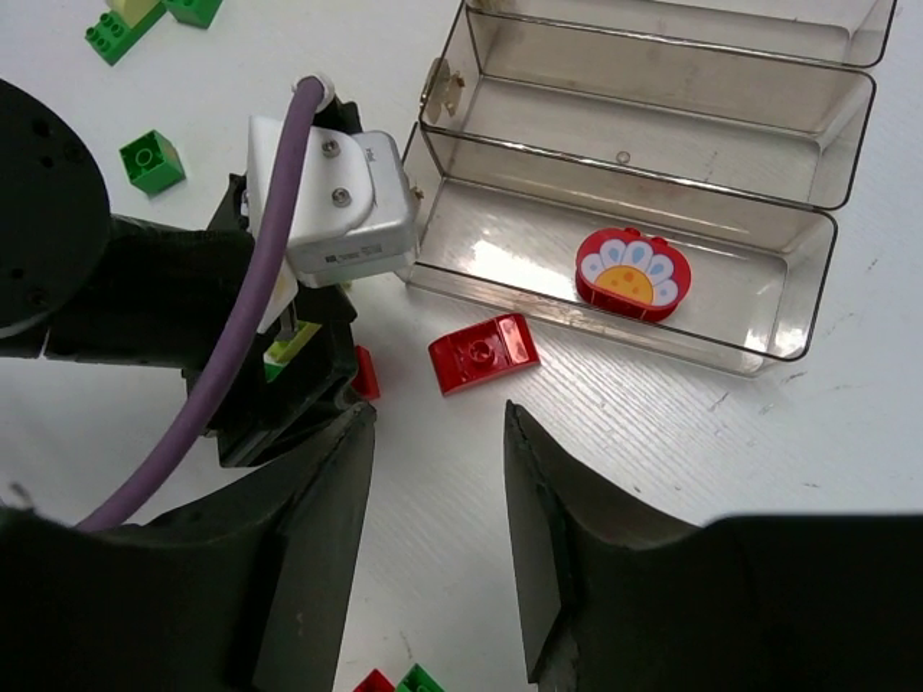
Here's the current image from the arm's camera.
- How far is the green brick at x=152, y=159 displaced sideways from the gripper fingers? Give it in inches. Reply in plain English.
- 8.7 inches to the left.
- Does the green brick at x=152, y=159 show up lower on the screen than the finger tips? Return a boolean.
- False.
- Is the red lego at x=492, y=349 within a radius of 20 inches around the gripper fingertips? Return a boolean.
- true
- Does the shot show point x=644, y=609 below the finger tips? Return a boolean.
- True.
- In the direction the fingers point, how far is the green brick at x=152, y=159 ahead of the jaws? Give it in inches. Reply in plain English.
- 11.1 inches in the pointing direction.
